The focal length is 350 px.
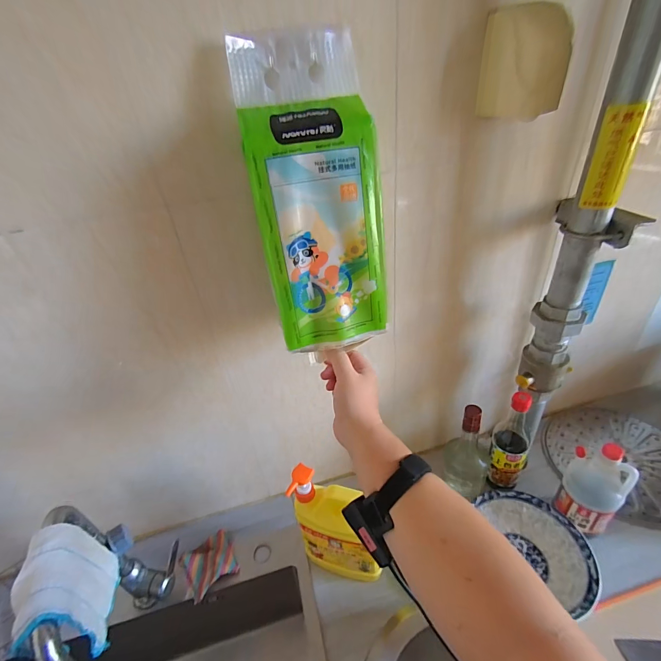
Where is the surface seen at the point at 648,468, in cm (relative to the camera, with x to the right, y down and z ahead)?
(69.2, 30.0, 75.7)

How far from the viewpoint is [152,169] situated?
0.41 m

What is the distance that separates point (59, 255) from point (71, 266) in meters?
0.02

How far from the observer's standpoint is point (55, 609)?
36.0 cm

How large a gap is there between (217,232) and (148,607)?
0.69m

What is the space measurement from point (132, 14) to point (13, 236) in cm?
27.5

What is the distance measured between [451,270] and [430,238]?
79 mm

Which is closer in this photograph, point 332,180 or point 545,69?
point 332,180

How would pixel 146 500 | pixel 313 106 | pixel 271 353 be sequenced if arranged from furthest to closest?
pixel 146 500 > pixel 271 353 > pixel 313 106

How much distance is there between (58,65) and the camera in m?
0.34

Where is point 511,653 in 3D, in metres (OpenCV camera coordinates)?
(0.122, 0.216, 0.233)

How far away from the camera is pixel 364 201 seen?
395 millimetres

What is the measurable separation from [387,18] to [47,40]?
34.4cm

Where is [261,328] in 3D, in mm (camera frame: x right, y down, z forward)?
(-111, -3, 563)

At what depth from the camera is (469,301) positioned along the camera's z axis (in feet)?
2.08

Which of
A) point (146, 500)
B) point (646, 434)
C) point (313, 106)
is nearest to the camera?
point (313, 106)

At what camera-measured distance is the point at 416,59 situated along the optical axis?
1.342 feet

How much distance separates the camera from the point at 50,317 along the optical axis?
0.47 meters

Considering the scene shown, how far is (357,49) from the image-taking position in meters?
0.39

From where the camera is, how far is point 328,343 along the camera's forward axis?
0.44 m

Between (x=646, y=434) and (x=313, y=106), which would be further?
(x=646, y=434)

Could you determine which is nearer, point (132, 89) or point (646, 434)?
point (132, 89)

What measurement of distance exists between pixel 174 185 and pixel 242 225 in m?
0.09
